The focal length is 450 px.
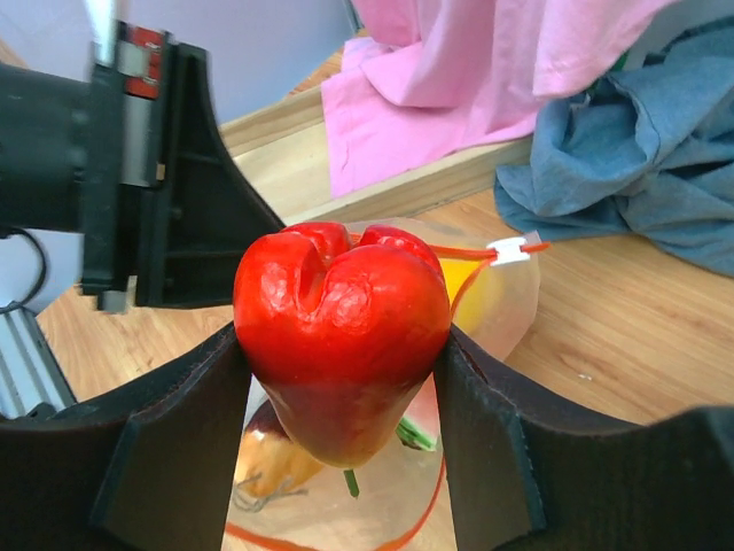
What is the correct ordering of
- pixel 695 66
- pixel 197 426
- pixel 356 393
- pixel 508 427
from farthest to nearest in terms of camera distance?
pixel 695 66 → pixel 356 393 → pixel 197 426 → pixel 508 427

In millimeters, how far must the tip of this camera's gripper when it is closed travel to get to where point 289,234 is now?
43

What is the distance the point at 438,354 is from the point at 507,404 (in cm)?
5.0

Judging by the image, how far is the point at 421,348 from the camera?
11.7cm

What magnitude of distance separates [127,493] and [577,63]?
33.0cm

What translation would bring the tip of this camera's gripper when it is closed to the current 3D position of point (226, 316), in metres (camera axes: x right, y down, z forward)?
(-0.149, 0.030, 0.354)

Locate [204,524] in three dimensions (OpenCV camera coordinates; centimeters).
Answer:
(-3.6, 5.7, 10.0)

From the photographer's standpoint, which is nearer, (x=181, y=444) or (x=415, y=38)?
(x=181, y=444)

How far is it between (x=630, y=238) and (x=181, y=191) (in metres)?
0.398

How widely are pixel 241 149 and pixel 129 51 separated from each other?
20.76 inches

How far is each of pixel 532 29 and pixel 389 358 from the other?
0.359m

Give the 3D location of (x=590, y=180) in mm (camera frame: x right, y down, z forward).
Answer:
(161, -65, 315)

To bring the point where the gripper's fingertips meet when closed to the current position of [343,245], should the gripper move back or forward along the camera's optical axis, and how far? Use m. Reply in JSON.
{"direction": "back", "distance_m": 0.020}

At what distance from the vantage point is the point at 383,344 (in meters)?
0.110

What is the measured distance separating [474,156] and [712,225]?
21.0cm

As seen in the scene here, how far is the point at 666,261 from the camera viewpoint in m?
0.390

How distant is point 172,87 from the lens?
151mm

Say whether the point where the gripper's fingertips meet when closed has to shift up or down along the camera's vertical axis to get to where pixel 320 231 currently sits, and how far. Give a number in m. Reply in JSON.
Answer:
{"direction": "up", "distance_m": 0.031}

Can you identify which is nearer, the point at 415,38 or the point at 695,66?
the point at 695,66

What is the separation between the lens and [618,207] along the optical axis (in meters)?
0.388

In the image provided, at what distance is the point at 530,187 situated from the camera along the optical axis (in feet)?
1.280

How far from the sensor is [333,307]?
0.108 meters

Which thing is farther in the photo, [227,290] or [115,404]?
[227,290]

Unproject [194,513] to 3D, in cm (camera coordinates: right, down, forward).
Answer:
(-3.6, 5.1, 9.4)

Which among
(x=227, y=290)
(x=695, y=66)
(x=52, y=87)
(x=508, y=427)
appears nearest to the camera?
(x=508, y=427)

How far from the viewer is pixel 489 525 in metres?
0.086

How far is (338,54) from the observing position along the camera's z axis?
735mm
